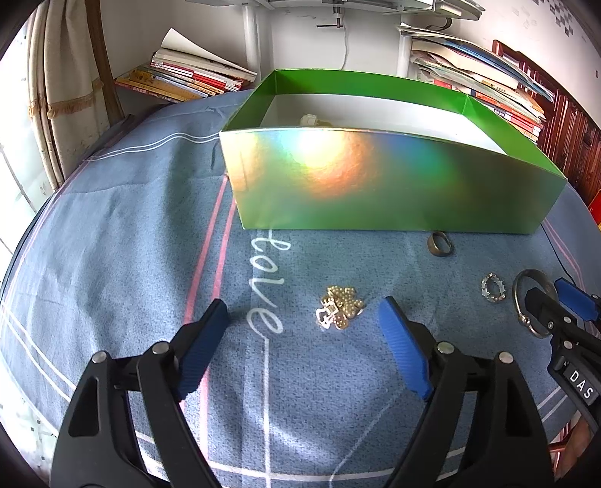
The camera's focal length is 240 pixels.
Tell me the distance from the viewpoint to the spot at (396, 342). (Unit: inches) Somewhere near 3.5in.
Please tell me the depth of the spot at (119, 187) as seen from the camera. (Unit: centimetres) Close to 21.1cm.
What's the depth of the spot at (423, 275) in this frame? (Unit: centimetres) Roughly 13.4cm.
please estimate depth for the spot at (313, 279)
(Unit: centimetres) The depth is 13.6cm.
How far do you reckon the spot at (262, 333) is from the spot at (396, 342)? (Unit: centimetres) 6.7cm or so.
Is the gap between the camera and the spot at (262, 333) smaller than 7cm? no
